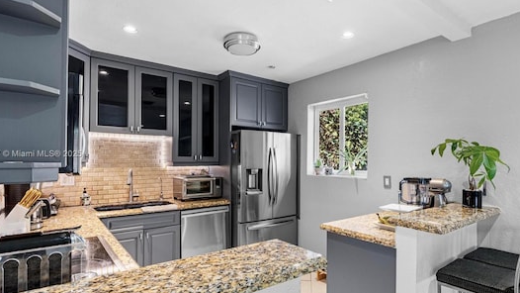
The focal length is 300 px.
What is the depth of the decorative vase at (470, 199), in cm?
222.1
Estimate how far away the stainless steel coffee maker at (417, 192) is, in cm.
238.9
